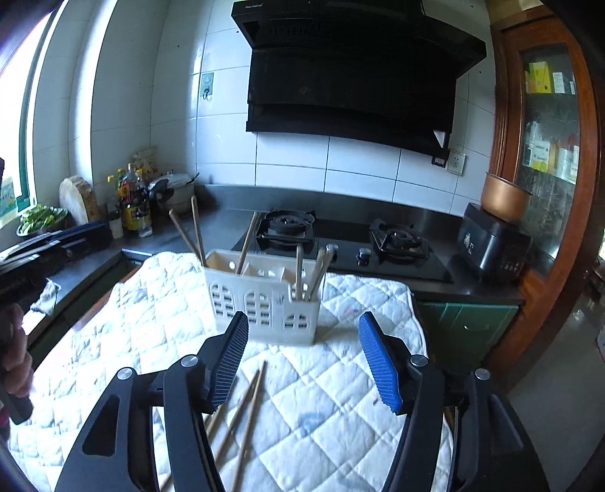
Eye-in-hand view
Question: Out of the holder located at (264, 302) and the spot at (404, 270), which one is the farther away?
Answer: It would be the spot at (404, 270).

Question: Determine the distance from the spot at (313, 410) to the holder located at (264, 302).
Answer: Straight line: 18.0cm.

Question: For this image, is the camera closer to the spot at (388, 126) or not, when compared with the spot at (313, 410)? (yes/no)
Answer: no

Question: Quick one: depth of the spot at (309, 330)?
Answer: 38.1cm or so.

Question: Looking at this photo, would you say the spot at (369, 350) is nearer to the camera than the spot at (211, 215)? (yes/no)
Answer: yes

Question: How far away from the viewer does the spot at (319, 421) sit?
Answer: 27.0cm from the camera.

Question: Calculate the distance from the spot at (369, 350) to the spot at (319, 421).
Answer: approx 25.3cm

Question: Distance between the spot at (211, 215) and the spot at (388, 126) please
Answer: ~87.7cm

